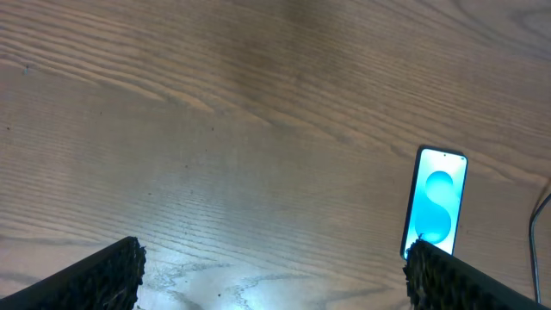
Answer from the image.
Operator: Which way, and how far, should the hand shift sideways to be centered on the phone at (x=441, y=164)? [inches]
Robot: right 9.0 inches
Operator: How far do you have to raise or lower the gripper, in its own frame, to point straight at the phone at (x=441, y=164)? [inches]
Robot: down 4.3 inches
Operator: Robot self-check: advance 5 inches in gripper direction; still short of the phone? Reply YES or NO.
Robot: YES
